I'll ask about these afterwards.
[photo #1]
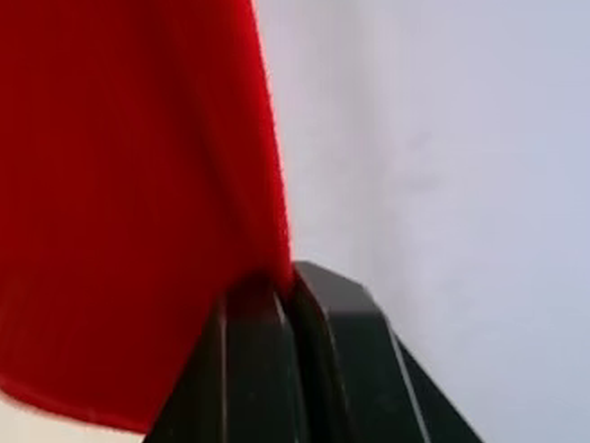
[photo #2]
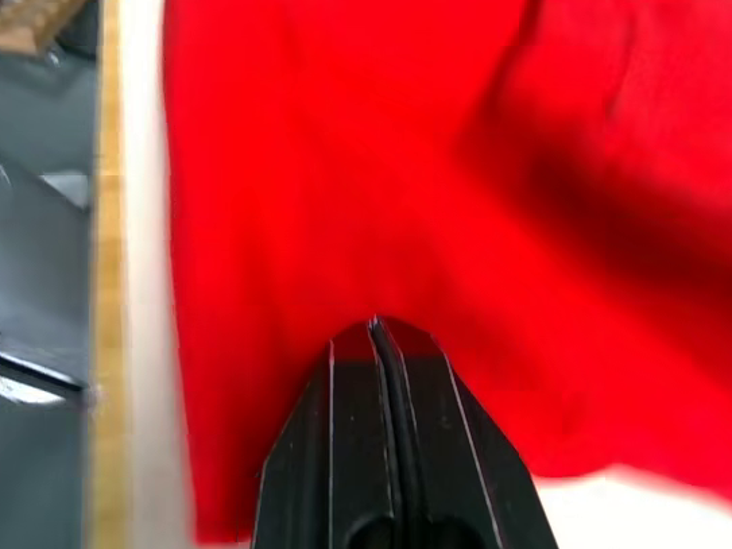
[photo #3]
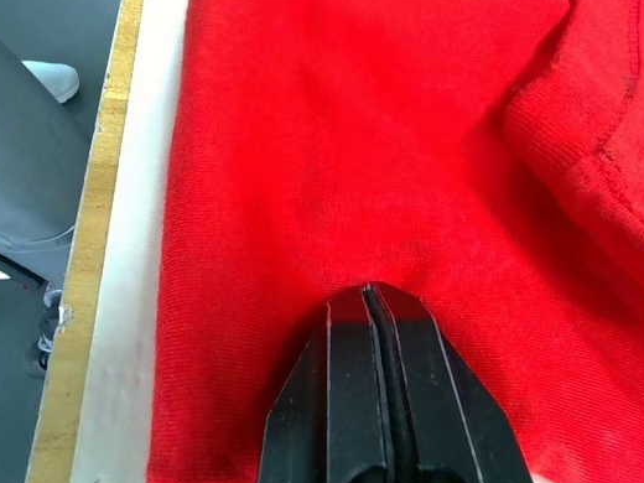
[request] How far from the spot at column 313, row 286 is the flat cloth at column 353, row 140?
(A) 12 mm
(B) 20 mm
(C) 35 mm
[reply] (C)
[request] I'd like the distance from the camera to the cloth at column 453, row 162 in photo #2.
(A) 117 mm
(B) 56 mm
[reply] (A)
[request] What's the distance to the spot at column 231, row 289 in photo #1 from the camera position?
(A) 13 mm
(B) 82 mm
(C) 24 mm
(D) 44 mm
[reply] (B)
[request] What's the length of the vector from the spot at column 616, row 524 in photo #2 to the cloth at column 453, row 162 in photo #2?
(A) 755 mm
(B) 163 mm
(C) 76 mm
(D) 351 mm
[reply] (C)
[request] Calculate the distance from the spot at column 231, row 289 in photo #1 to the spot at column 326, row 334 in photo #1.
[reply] 14 mm
